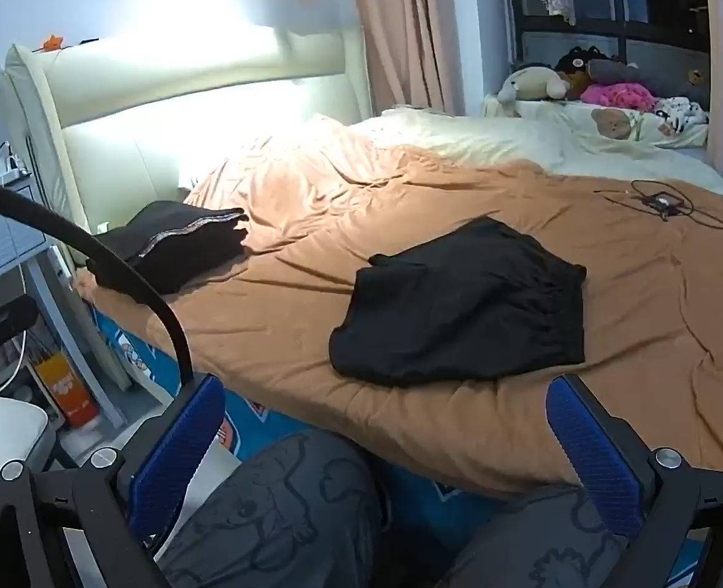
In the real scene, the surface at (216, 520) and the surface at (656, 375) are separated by 0.505 meters, point to point.
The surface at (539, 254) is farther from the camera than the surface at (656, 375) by 0.240 meters.
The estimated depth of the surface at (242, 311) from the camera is 0.623 meters.
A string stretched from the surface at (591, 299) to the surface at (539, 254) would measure 0.124 meters.
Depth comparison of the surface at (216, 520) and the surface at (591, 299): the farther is the surface at (591, 299).
